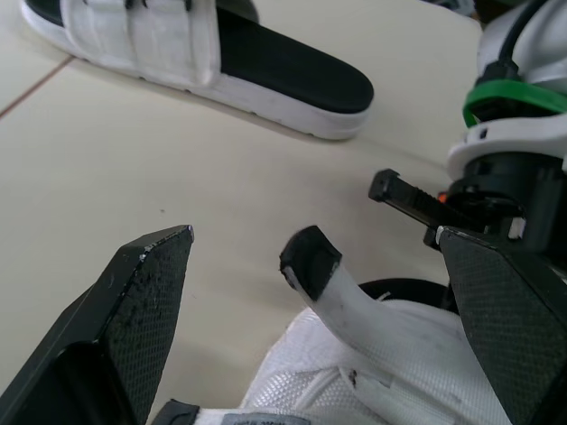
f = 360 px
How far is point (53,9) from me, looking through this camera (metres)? 0.233
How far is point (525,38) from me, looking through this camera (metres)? 0.142
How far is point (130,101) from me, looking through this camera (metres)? 0.234
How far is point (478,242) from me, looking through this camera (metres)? 0.083
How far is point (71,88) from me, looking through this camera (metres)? 0.228
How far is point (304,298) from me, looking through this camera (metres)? 0.100
